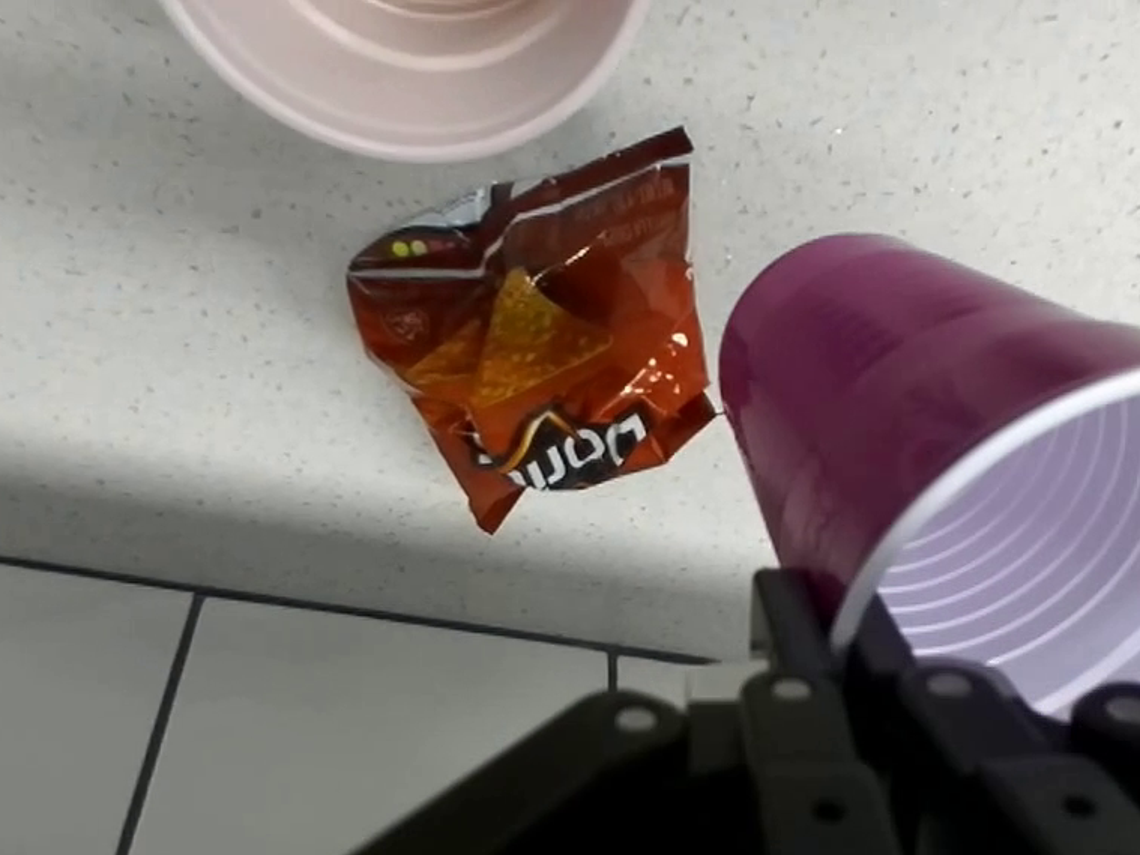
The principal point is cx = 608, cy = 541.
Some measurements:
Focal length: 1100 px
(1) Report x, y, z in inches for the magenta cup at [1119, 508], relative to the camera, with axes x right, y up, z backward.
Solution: (3.7, 0.2, -7.9)
